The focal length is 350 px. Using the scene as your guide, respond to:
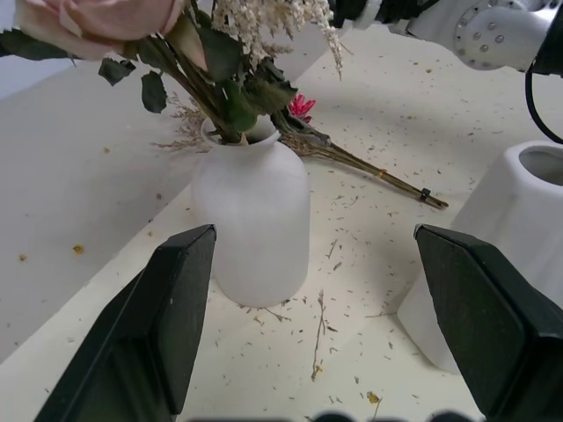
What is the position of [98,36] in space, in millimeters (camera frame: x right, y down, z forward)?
(-52, -51, 97)

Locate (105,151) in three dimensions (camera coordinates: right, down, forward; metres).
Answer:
(-0.212, -0.076, 0.409)

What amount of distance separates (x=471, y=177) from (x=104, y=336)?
14.78 inches

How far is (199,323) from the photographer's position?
86 millimetres

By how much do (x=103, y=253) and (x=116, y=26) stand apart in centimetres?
24.8

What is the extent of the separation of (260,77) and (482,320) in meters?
0.104

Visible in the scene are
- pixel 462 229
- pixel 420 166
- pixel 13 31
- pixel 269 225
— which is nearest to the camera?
pixel 13 31

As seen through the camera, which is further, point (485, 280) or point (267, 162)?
point (267, 162)

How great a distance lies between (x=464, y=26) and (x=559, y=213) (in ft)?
0.665

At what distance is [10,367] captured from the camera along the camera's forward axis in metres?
0.234

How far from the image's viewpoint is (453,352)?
8.0 cm

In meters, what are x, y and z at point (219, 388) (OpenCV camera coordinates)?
(-0.040, 0.112, 0.220)

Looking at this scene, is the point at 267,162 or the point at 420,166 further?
the point at 420,166

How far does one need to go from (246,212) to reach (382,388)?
14.1 cm

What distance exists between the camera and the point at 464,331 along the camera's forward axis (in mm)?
77

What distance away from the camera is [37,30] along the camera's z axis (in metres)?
0.095

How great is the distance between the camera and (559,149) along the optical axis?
0.509 ft

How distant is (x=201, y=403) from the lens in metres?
0.214

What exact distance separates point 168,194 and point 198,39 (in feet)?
0.828

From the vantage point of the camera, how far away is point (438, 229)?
9.4cm

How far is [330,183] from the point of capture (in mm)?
354

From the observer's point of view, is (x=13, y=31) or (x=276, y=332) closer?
(x=13, y=31)

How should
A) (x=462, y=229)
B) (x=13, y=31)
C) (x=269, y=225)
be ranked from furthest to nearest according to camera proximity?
(x=269, y=225)
(x=462, y=229)
(x=13, y=31)
